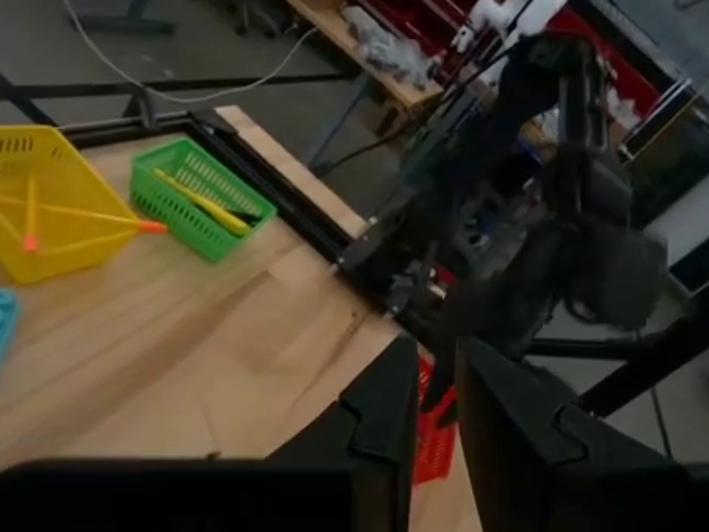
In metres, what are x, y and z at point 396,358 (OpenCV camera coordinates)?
(0.008, 0.017, 0.091)

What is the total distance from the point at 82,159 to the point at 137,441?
0.289 meters

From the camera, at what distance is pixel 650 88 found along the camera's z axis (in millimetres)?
3550

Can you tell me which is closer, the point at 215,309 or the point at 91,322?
the point at 91,322

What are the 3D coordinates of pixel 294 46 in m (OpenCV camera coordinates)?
(-0.482, -1.790, 4.220)

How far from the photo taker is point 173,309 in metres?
0.542

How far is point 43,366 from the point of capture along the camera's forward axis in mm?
426

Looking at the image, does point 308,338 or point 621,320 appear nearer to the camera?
point 621,320

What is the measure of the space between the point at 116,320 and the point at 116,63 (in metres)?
2.404

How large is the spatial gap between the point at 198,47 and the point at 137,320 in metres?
3.073

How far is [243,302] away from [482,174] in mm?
348

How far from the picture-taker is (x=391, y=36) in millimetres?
2278

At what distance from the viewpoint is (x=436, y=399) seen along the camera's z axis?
1.567ft

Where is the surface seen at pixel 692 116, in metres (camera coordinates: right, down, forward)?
(2.986, -1.318, 4.251)

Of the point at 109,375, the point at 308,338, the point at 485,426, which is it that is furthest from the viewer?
the point at 308,338

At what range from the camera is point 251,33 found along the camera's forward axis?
386.0 centimetres

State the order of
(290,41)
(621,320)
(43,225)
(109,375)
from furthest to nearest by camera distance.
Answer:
(290,41)
(43,225)
(109,375)
(621,320)

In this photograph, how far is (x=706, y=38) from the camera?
12.841 feet

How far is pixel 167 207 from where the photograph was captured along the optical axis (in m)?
0.599

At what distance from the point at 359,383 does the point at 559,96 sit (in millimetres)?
563

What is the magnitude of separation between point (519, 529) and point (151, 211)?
0.605 meters

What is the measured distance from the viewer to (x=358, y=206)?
9.119 ft

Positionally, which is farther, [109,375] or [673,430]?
[673,430]
